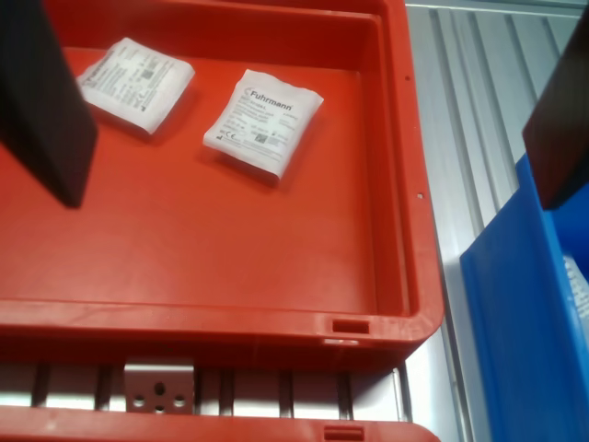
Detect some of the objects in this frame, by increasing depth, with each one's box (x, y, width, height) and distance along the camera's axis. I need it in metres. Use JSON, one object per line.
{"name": "blue plastic bin", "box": [461, 156, 128, 286], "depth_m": 0.332}
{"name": "metal bracket", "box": [124, 359, 70, 55], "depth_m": 0.339}
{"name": "red plastic tray", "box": [0, 0, 443, 369], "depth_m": 0.417}
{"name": "white packaged bandage", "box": [78, 38, 116, 96], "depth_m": 0.450}
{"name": "white packaged bandage", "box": [203, 70, 120, 108], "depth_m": 0.451}

